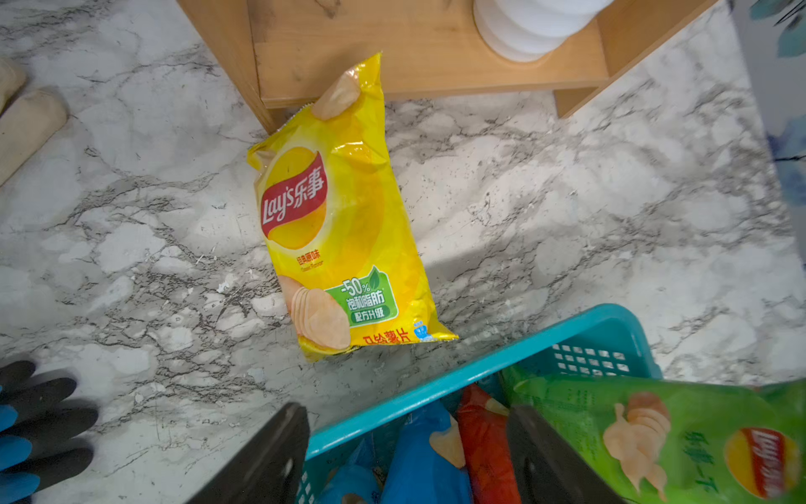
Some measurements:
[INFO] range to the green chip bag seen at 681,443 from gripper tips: 0.215 m
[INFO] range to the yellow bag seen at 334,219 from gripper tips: 0.137 m
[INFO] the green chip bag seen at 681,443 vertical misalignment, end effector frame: 0.100 m down
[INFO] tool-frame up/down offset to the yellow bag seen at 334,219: 0.020 m up
